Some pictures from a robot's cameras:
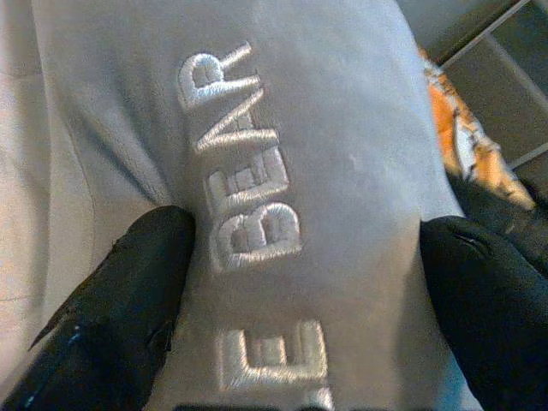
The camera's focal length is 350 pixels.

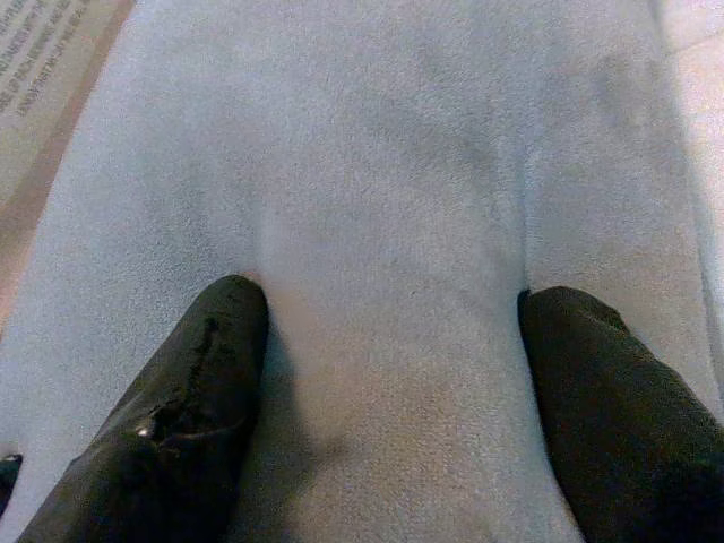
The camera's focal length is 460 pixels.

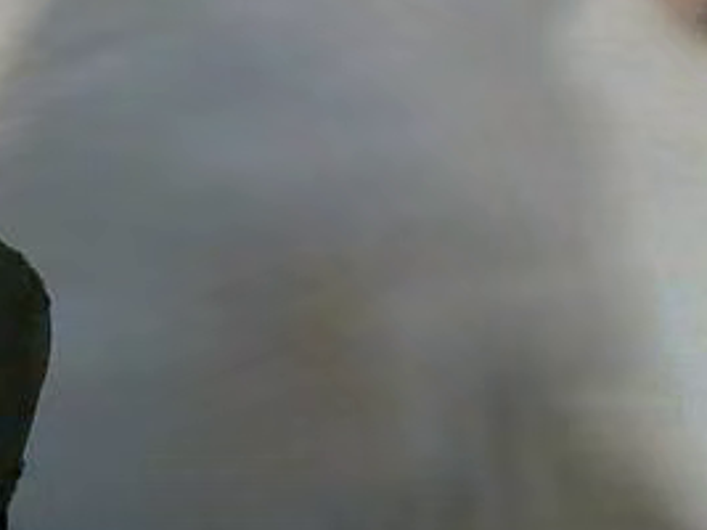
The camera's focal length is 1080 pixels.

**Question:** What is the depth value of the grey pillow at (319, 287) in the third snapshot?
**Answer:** 23 centimeters

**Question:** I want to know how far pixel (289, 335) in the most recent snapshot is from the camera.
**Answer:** 23 centimeters

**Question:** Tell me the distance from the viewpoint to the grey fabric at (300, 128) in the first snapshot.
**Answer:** 9 centimeters

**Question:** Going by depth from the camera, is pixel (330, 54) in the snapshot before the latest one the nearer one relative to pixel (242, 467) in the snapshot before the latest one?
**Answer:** No

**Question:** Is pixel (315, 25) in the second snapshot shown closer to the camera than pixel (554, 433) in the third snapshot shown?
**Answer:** Yes

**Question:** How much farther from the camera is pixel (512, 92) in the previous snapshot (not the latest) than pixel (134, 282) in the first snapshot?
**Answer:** 4 centimeters

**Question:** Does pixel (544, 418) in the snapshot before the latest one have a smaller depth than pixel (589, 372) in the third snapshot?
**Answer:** Yes

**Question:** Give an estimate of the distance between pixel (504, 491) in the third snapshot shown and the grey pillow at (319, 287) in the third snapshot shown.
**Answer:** 6 centimeters

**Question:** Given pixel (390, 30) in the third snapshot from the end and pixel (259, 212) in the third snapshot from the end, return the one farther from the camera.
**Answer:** Pixel (390, 30) in the third snapshot from the end

